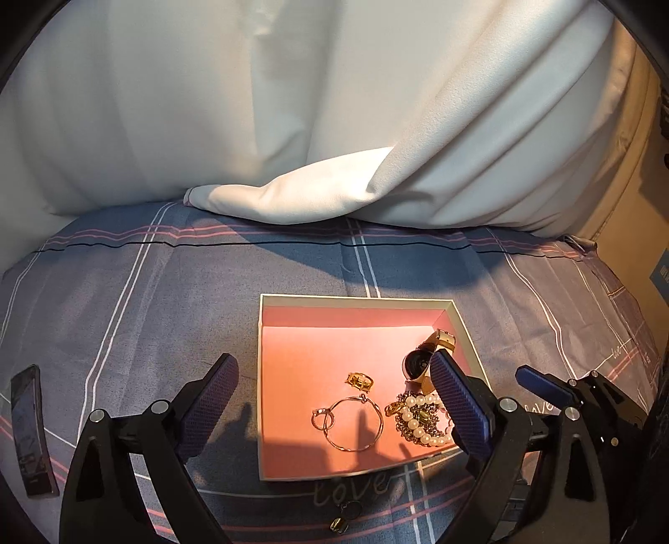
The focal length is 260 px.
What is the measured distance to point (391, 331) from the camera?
0.906ft

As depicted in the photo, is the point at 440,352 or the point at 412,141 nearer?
the point at 440,352

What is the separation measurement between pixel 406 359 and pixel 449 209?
19.7 centimetres

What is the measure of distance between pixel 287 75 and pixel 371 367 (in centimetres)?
34.4

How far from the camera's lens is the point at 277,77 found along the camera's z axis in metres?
0.234

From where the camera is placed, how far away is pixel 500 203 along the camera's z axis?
306 mm

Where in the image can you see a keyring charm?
[340, 518]

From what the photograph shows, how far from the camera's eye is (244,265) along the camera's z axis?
30.1cm

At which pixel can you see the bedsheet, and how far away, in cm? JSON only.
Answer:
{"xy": [145, 313], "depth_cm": 23.2}

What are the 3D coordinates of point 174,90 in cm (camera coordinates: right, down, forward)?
(-17.7, -21.2, 18.2)

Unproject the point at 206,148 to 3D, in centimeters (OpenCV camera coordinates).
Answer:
(-17.1, -17.9, 27.9)

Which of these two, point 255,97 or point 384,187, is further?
point 255,97

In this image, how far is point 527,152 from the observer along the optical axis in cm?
24.6

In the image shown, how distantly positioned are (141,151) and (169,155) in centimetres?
4.3

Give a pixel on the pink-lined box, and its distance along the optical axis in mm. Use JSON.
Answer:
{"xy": [353, 302], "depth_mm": 239}

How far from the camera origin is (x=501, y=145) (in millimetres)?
202

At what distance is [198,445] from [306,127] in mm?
359

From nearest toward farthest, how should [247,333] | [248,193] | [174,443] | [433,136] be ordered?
[174,443] < [433,136] < [247,333] < [248,193]

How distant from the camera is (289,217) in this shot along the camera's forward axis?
0.271 metres

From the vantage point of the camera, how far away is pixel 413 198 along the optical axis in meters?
0.298
